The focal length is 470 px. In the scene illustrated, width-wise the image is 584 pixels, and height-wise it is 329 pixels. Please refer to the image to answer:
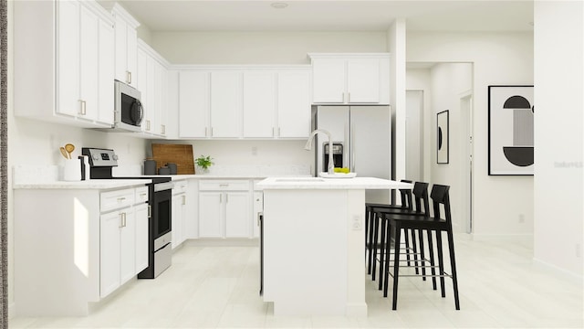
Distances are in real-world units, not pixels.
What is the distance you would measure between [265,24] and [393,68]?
165 centimetres

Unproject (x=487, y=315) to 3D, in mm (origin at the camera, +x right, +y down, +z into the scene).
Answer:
(1267, 978, 3057)

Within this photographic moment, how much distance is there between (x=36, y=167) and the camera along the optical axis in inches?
131

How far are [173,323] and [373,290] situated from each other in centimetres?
157

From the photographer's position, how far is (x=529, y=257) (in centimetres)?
502

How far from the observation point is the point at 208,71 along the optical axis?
19.4 feet

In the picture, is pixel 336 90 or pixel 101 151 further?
pixel 336 90

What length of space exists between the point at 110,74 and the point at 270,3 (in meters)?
1.98

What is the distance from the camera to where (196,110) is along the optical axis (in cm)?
591

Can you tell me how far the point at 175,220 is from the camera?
5055mm

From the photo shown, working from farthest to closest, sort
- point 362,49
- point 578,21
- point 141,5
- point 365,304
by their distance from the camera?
point 362,49 > point 141,5 > point 578,21 > point 365,304

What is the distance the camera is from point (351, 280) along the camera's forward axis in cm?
304

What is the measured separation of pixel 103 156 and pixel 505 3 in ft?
14.5

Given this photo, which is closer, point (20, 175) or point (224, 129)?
point (20, 175)

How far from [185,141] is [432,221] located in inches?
156

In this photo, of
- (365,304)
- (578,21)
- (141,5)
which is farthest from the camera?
(141,5)

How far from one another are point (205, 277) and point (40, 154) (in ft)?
5.43

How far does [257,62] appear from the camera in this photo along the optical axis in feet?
20.2

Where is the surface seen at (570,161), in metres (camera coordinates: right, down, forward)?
(2.36, -0.03, 4.00)

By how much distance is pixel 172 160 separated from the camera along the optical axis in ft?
19.8

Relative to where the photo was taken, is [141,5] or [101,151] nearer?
[101,151]

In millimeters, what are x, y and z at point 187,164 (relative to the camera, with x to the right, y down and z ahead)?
(-1351, -6, 6105)

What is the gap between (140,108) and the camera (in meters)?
4.54
